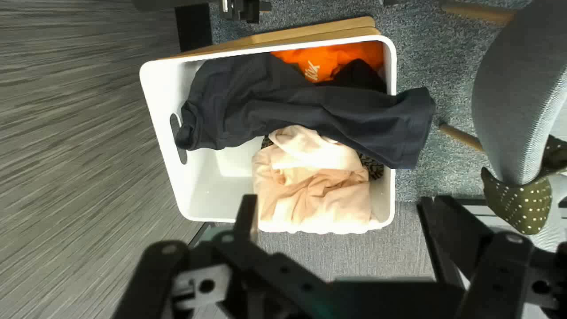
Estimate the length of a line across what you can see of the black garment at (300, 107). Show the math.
True span ~ 41.0 cm
Edges: (187, 97), (432, 119)
Span in the image = sqrt((432 - 187)**2 + (119 - 97)**2) = 246 px
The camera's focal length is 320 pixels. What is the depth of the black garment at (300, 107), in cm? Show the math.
Depth = focal length * true span / span in the image = 320 * 41.0 / 246 = 53.3 cm
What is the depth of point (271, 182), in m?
0.59
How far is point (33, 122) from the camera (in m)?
0.59
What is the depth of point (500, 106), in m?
0.57
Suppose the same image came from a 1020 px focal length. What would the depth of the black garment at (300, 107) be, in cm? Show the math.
Depth = focal length * true span / span in the image = 1020 * 41.0 / 246 = 170.0 cm
